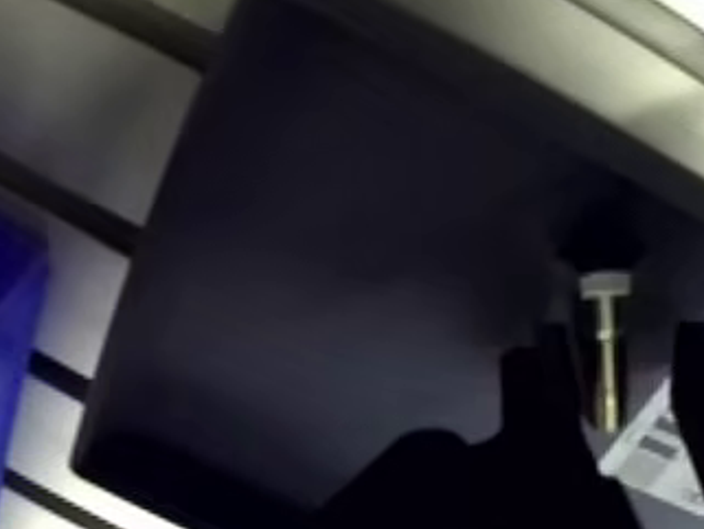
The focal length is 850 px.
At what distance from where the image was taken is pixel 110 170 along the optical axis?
0.621ft

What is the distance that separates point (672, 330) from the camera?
177 millimetres

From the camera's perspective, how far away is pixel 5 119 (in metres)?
0.188

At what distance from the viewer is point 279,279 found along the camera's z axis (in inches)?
7.36

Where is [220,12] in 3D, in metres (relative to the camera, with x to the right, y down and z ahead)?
(-0.028, -0.052, 0.169)

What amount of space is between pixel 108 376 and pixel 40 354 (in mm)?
58

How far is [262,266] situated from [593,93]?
0.080 meters

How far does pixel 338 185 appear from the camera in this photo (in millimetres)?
175

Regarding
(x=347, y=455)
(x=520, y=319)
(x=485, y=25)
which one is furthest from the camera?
(x=347, y=455)

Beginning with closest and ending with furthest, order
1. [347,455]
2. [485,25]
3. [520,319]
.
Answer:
[485,25] → [520,319] → [347,455]

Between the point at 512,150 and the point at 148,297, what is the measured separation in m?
0.081

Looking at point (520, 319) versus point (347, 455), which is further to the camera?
point (347, 455)

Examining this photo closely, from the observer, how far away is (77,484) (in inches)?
9.35

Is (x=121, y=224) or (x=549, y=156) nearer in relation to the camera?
(x=549, y=156)

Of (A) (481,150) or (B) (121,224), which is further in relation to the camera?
(B) (121,224)

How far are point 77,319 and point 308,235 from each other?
0.235 ft

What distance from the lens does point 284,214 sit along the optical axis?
17.9 centimetres

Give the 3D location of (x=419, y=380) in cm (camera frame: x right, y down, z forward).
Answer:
(1.6, 2.7, 19.4)

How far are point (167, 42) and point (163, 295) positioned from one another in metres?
0.055

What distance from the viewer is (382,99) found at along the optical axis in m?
0.165

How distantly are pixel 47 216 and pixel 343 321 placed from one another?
0.079 meters

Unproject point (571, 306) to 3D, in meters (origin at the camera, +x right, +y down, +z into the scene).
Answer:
(0.048, 0.009, 0.179)

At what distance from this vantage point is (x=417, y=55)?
137mm
